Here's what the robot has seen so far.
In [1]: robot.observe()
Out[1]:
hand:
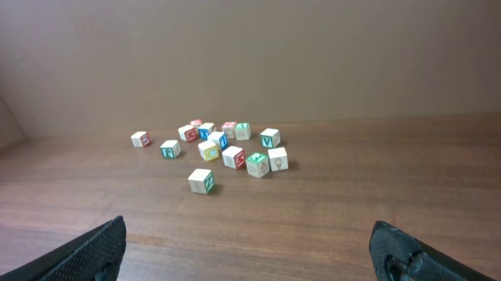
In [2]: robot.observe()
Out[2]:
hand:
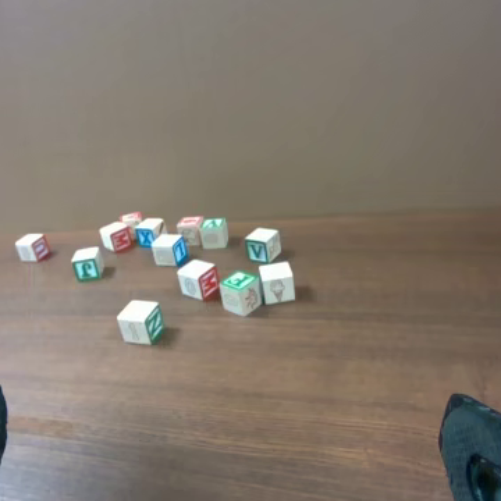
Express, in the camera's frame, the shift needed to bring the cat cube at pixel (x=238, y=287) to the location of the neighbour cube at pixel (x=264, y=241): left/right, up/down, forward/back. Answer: Right 3.1 centimeters, up 4.5 centimeters, forward 8.4 centimeters
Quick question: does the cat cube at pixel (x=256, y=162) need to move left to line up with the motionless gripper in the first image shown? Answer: Yes
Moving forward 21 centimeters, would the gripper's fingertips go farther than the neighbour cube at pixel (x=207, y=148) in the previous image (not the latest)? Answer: No
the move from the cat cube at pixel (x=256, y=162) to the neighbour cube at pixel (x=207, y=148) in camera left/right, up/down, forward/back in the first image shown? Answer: Left 9.5 centimeters, up 2.2 centimeters, forward 8.5 centimeters
